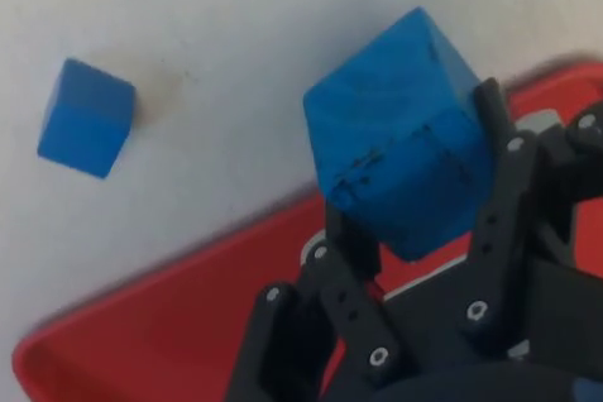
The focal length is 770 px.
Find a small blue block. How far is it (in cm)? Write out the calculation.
Position in the image: (90, 111)
Opposite edges: (71, 166), (106, 72)
Span in pixels = sqrt((106 - 71)**2 + (166 - 72)**2) = 100 px
Physical span ~ 4.0 cm
Depth = focal length * physical span / span in pixels = 770 * 4.0 / 100 = 30.8 cm
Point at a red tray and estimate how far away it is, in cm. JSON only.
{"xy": [127, 374], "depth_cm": 45.6}
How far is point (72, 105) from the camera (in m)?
0.28
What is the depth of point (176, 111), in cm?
32.3
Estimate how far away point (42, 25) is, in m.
0.29
